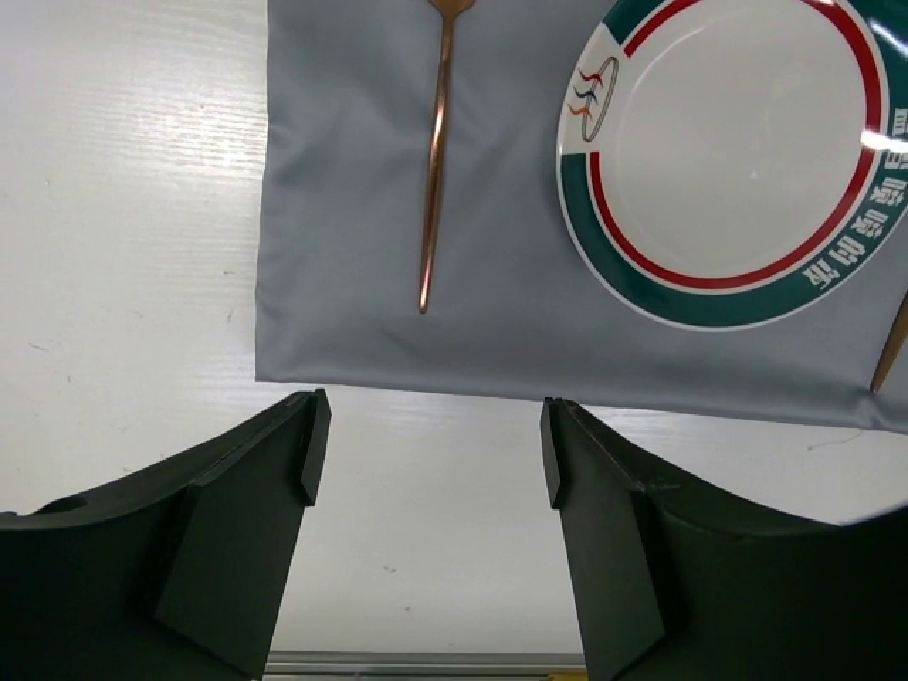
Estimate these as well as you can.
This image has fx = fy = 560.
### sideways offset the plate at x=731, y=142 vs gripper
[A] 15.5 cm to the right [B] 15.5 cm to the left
A

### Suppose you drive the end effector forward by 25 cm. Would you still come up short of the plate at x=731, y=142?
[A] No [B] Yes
A

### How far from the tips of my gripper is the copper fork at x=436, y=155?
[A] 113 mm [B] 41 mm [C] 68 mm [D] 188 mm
D

